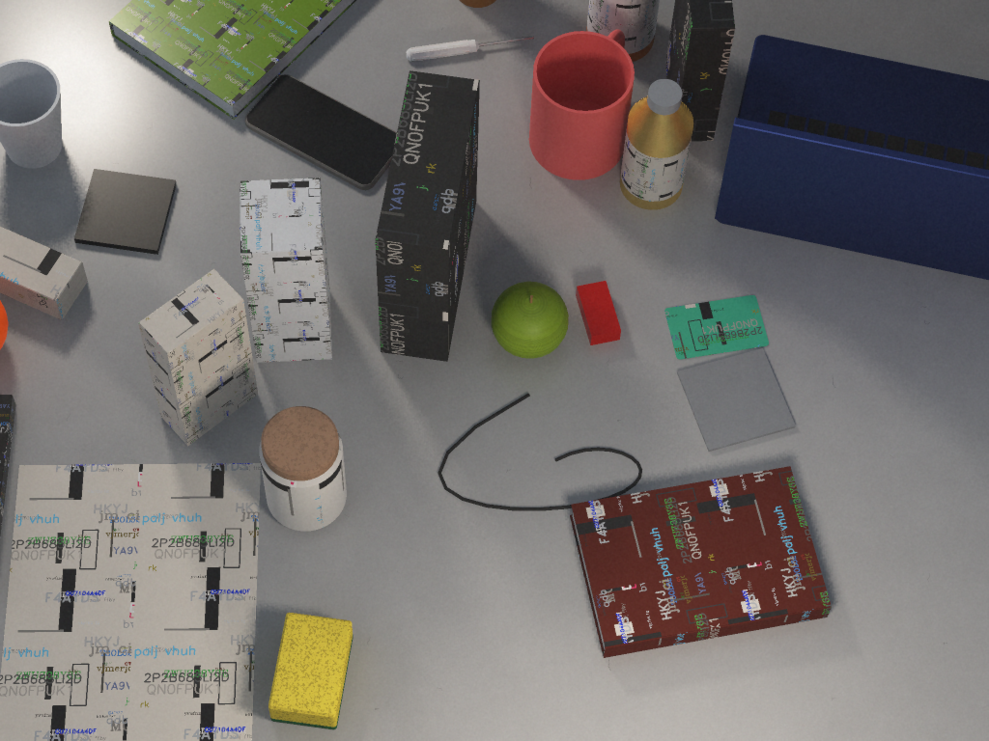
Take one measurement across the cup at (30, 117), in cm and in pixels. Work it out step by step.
Real size ≈ 10.2 cm
Edge pixels: (30, 60), (30, 168)
Size in the image = 168 - 60 = 108 px
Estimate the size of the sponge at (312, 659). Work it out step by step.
Real size ≈ 9.0 cm
Edge pixels: (301, 725), (320, 616)
Size in the image = √((320 - 301)² + (725 - 616)²) = 111 px
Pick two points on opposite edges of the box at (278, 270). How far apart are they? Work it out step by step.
Real size ≈ 7.1 cm
Edge pixels: (243, 273), (328, 266)
Size in the image = √((328 - 243)² + (273 - 266)²) = 85 px
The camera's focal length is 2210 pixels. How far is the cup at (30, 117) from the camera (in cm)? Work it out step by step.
Depth = focal length · real size / size in the image = 2210 · 10.2 / 108 = 208.7 cm
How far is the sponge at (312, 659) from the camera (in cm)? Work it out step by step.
Depth = focal length · real size / size in the image = 2210 · 9.0 / 111 = 179.2 cm
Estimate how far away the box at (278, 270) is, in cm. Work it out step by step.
Depth = focal length · real size / size in the image = 2210 · 7.1 / 85 = 184.6 cm
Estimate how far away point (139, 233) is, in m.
2.035
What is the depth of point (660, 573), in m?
1.868
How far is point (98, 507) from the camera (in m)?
1.911
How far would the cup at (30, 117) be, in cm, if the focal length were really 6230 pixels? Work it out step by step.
Depth = focal length · real size / size in the image = 6230 · 10.2 / 108 = 588.4 cm
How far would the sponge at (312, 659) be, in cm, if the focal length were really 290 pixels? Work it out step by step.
Depth = focal length · real size / size in the image = 290 · 9.0 / 111 = 23.5 cm
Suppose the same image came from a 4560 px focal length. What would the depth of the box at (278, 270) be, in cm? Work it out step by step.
Depth = focal length · real size / size in the image = 4560 · 7.1 / 85 = 380.9 cm
